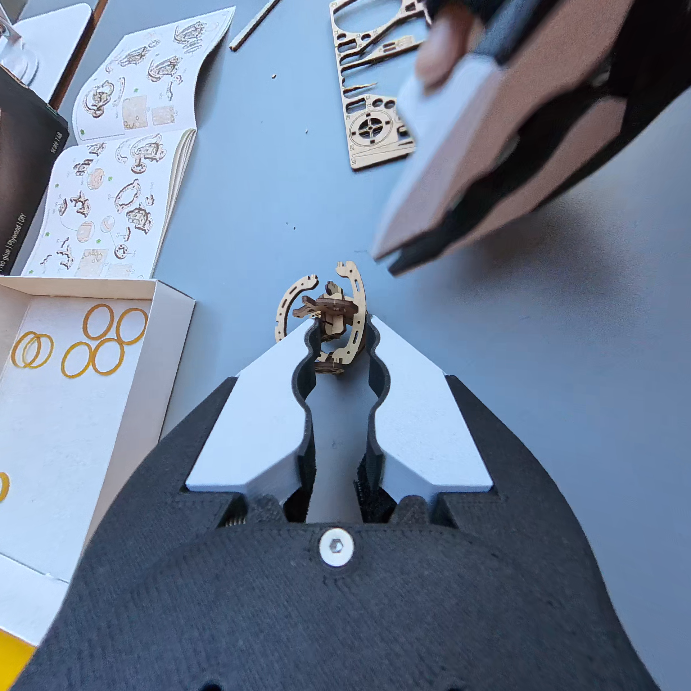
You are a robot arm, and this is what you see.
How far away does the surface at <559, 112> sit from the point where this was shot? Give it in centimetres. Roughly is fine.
Roughly 11cm from the viewpoint.
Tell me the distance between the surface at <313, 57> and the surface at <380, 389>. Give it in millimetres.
approx 286mm
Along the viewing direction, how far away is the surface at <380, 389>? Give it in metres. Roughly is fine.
Looks like 0.10m.
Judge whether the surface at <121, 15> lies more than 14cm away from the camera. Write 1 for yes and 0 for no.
1
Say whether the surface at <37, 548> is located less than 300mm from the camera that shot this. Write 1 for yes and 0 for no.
1
